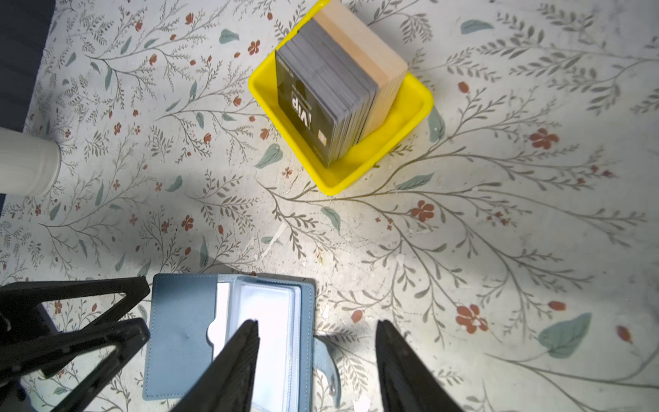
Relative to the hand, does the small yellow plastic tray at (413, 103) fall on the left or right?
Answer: right
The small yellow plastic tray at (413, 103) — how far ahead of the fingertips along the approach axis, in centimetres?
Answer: 11.4
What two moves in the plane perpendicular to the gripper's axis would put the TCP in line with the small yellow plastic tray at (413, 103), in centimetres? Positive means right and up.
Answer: 6.5, 7.3
